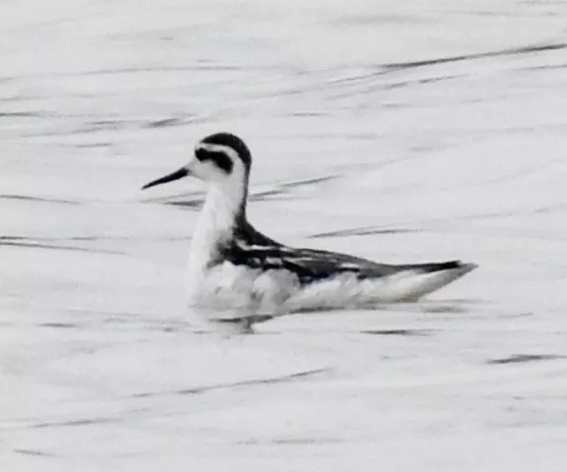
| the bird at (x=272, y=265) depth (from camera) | 67cm. |
